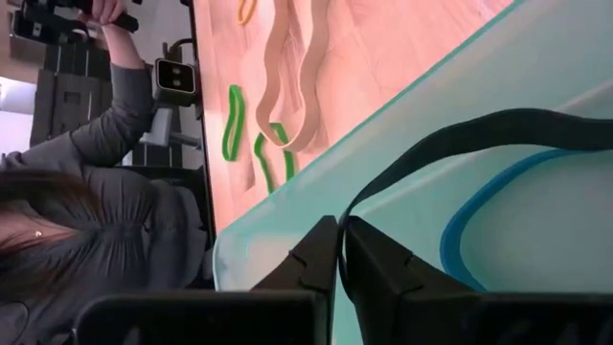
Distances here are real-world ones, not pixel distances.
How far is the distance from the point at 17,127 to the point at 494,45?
366.5cm

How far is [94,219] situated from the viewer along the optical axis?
62.5 cm

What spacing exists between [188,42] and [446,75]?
385 mm

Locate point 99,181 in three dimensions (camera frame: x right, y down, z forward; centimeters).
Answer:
(-44.7, 1.6, 65.8)

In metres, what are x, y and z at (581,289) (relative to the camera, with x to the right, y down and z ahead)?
(0.093, 0.039, 0.105)

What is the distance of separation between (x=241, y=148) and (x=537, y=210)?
23.9cm

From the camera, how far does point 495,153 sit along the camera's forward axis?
0.125 metres

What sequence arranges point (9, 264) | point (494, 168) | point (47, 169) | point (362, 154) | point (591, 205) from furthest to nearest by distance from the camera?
point (47, 169) > point (9, 264) > point (362, 154) > point (494, 168) > point (591, 205)

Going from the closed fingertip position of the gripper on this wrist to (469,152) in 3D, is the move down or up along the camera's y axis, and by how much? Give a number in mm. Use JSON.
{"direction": "up", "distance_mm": 28}

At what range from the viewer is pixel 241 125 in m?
0.300

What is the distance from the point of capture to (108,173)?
68.1cm

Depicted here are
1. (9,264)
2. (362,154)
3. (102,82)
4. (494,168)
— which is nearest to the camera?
(494,168)

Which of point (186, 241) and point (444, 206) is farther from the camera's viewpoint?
point (186, 241)

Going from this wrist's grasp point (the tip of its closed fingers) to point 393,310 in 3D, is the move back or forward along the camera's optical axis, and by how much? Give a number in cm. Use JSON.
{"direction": "back", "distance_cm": 4.7}

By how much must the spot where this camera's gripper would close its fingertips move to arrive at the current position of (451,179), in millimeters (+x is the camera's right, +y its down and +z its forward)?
(54, -16, 30)

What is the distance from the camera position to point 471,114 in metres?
0.135

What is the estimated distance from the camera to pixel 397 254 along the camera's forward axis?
0.246 feet

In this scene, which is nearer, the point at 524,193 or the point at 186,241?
the point at 524,193

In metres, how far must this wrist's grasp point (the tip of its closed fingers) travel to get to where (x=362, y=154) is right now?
0.080

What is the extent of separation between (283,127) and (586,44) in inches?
7.14

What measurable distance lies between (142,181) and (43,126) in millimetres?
2343

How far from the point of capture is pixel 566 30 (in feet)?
0.367

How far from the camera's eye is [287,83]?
24.7 centimetres

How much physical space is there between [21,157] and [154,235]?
0.310 meters

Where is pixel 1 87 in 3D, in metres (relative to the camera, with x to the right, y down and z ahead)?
(-2.741, -0.772, 2.755)

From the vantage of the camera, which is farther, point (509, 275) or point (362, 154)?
point (362, 154)

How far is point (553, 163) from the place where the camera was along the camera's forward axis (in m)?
0.112
